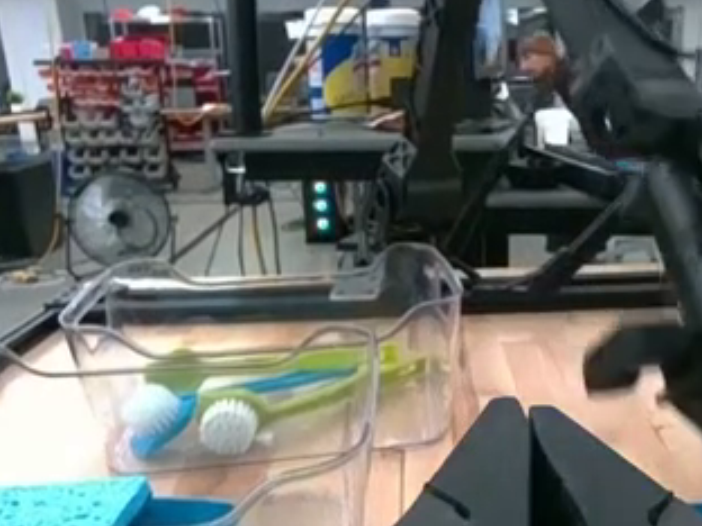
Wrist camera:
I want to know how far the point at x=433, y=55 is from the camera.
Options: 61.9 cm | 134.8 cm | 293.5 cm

61.9 cm

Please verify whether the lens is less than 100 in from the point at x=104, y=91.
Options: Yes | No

No

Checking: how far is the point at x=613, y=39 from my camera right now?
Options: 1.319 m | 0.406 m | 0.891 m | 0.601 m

0.406 m

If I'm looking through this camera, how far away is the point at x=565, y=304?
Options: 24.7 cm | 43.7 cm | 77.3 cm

77.3 cm

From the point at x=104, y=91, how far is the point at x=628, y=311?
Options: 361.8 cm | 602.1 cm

361.8 cm

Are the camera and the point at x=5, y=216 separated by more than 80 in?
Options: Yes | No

Yes

